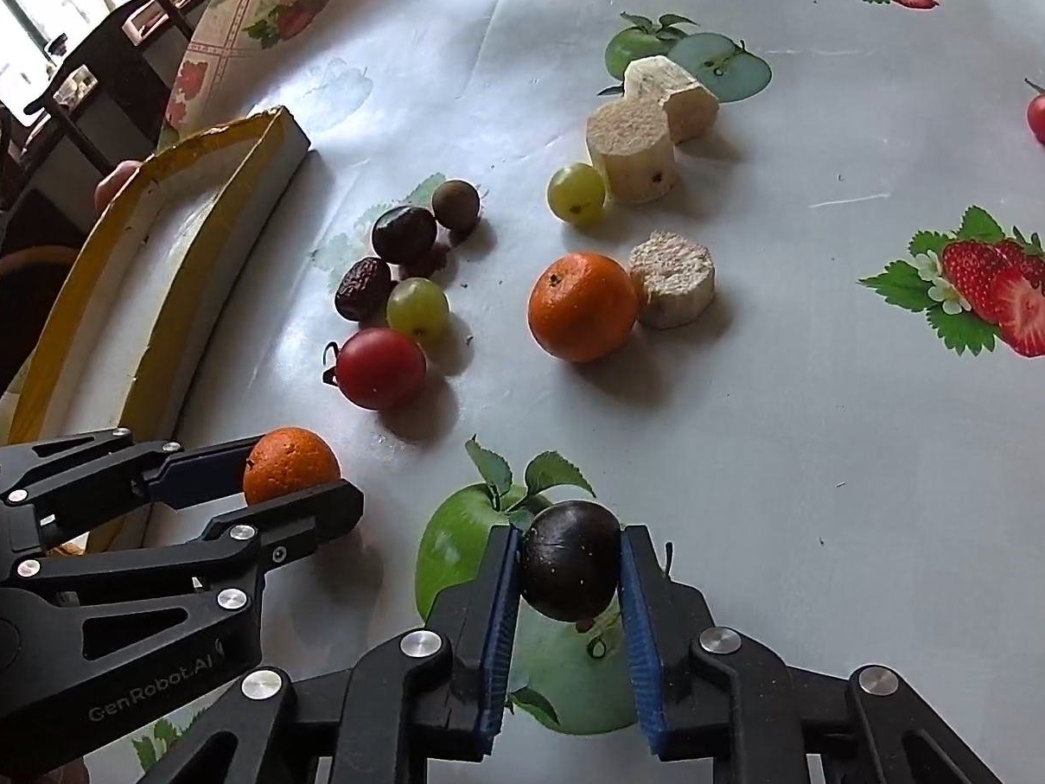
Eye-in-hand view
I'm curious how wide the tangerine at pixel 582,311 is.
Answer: 33mm.
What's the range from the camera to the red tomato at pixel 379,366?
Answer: 173mm.
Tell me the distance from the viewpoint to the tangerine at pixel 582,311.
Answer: 157mm.
